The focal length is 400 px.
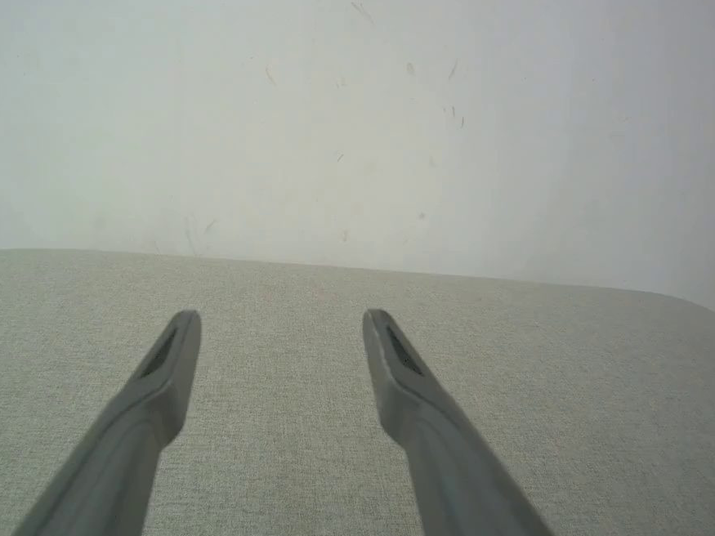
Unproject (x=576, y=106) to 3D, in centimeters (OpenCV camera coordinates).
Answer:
(33.0, -24.6, 65.6)

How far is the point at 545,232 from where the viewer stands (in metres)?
0.761

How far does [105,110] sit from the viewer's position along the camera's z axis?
0.535 meters

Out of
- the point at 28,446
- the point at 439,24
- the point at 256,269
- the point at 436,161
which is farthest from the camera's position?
the point at 436,161

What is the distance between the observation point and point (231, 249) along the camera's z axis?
0.677 metres

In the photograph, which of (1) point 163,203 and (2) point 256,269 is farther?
(1) point 163,203

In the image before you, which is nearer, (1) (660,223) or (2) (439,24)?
(2) (439,24)

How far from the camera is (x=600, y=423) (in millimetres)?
323

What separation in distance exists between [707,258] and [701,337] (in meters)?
0.492

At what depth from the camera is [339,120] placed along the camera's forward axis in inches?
23.73

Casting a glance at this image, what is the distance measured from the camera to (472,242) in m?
0.747

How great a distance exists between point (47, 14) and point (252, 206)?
0.381 m

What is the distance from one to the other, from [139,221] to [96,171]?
3.90 inches

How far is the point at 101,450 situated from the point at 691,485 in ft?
1.210

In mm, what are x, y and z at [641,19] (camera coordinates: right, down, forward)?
(402, -354, 608)

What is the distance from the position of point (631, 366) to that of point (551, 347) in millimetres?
67

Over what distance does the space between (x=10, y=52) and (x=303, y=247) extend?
51.5cm

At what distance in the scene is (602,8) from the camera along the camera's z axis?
59.2 centimetres

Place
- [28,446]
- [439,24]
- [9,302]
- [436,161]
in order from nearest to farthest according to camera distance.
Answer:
[28,446], [9,302], [439,24], [436,161]

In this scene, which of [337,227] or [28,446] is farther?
[337,227]

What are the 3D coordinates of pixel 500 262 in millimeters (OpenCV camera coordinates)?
(256, -10, 778)

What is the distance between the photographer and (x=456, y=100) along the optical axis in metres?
0.618

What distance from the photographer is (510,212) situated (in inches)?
28.75
